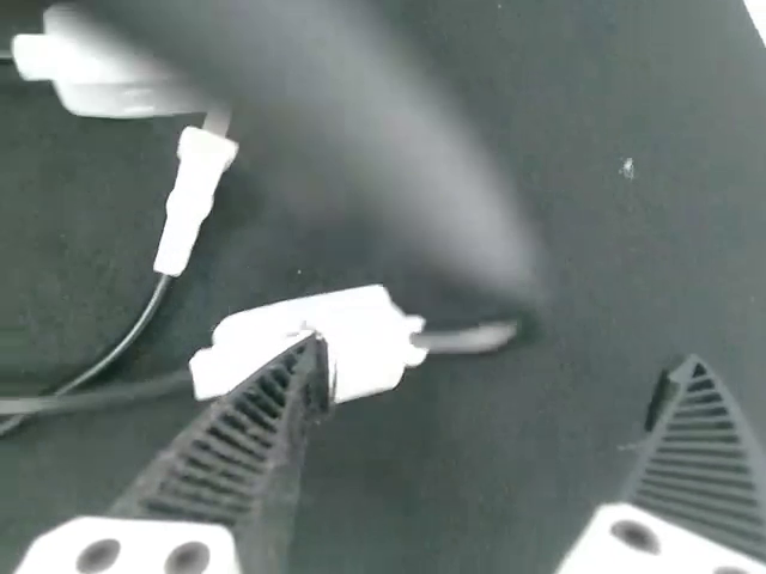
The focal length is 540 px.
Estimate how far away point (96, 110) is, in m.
0.153
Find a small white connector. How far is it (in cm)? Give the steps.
Location: (193, 197)
Edges: (153, 266), (213, 132)
Span in the image = √((213 - 153)² + (266 - 132)²) = 147 px
True span ≈ 4.4 cm
Distance from the camera = focal length · true span / span in the image = 540 · 4.4 / 147 = 16.2 cm
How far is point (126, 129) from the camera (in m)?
0.155
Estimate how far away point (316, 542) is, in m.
0.162
